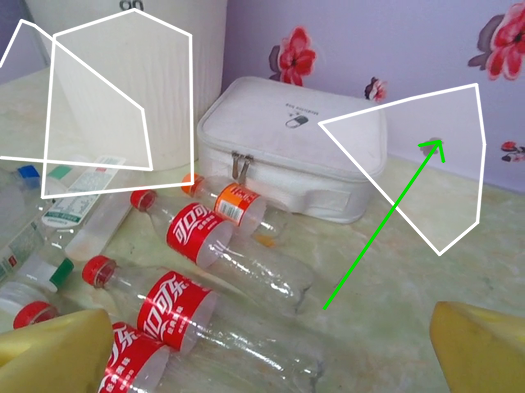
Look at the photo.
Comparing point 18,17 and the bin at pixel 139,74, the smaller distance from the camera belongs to the bin at pixel 139,74.
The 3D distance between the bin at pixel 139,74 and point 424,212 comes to 44 cm.
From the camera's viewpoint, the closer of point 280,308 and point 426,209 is point 280,308.
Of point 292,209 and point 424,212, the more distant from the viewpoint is point 424,212.
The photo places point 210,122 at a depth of 44 cm.
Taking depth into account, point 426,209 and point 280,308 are 30 cm apart.
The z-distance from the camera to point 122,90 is 39 cm.
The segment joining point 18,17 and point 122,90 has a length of 55 cm.
